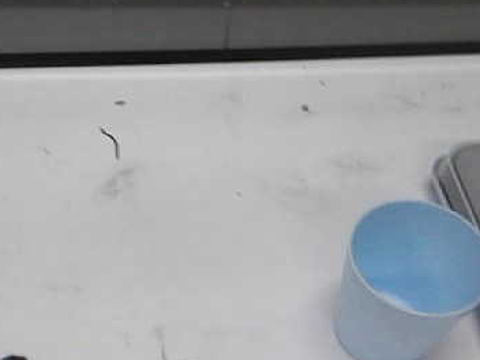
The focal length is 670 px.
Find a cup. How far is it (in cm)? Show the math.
Location: (419, 270)
Endpoints: (338, 336), (464, 219)
Size in the image = √((464 - 338)² + (336 - 219)²) = 172 px
Physical size ≈ 9.7 cm
Distance from the camera = focal length · physical size / size in the image = 670 · 9.7 / 172 = 37.8 cm
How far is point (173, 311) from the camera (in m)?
0.41
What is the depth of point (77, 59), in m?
0.55
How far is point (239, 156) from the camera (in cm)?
49.8
